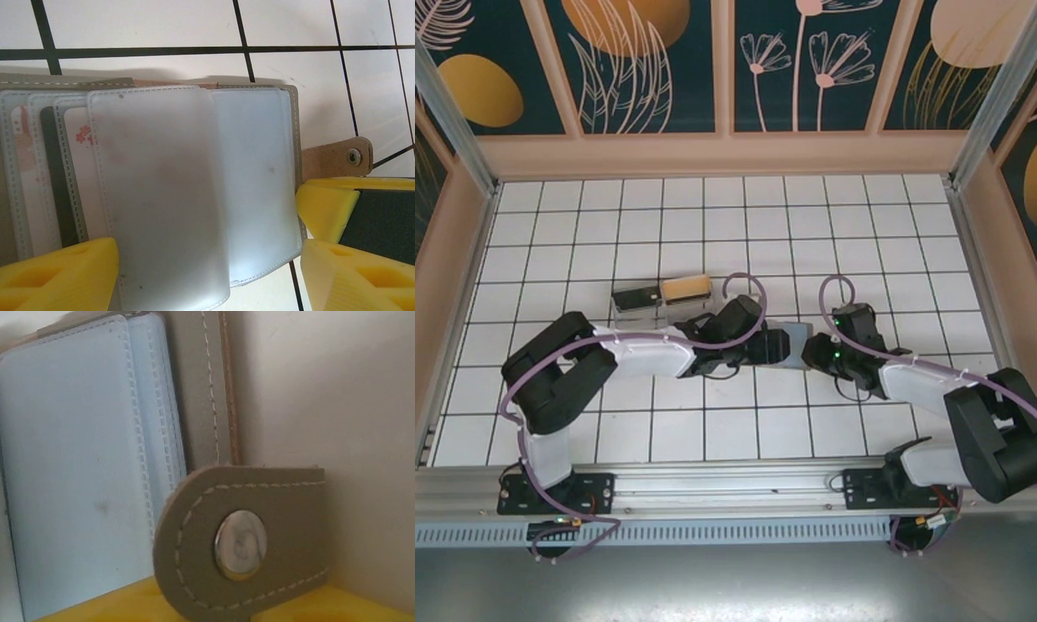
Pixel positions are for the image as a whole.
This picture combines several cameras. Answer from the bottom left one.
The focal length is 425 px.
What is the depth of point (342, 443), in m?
0.08
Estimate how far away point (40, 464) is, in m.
0.12
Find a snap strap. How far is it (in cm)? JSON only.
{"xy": [239, 546], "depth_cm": 6.4}
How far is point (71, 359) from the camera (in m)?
0.10
